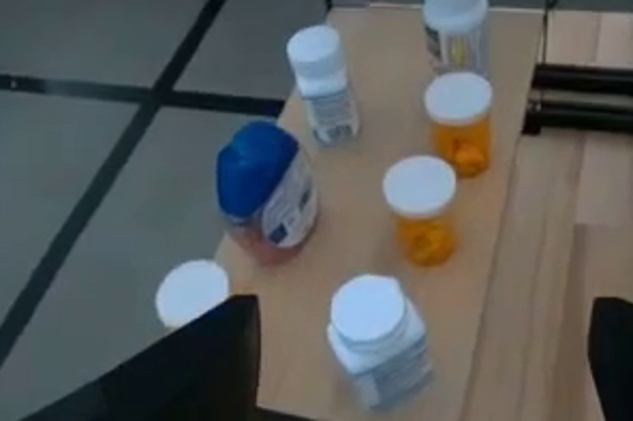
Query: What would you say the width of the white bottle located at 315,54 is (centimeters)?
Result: 3.7
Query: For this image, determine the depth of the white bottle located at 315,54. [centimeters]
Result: 48.8
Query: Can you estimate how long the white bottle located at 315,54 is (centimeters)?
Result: 8.8
